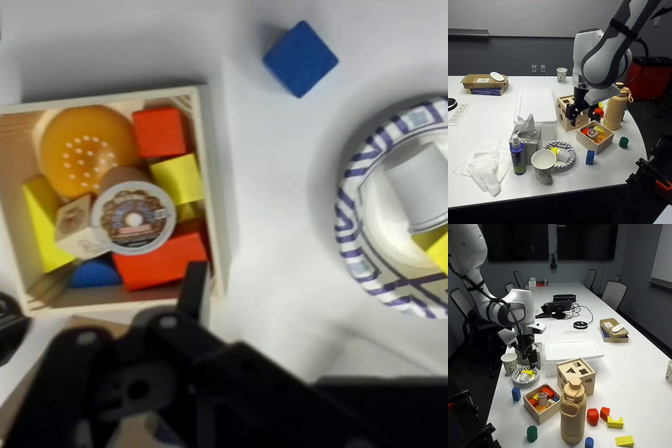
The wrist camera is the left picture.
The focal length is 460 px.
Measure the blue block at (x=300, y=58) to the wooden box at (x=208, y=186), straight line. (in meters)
about 0.09 m
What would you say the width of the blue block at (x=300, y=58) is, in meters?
about 0.03 m
